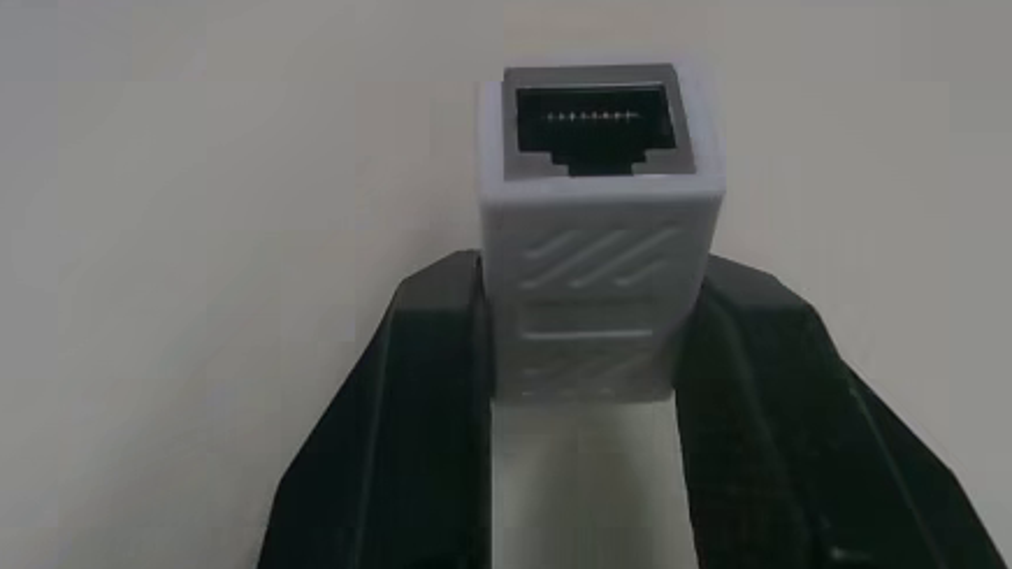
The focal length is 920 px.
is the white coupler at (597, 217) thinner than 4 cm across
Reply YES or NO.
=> YES
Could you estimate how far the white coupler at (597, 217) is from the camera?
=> About 3.1 in from the camera.
